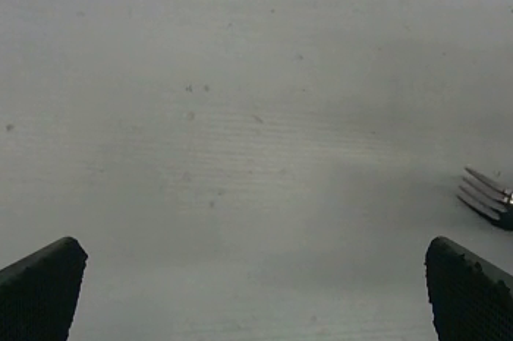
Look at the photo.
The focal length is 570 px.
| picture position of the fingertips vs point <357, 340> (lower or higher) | higher |
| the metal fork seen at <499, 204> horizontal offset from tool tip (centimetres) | right 13.1 |
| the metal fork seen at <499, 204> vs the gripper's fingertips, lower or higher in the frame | higher |
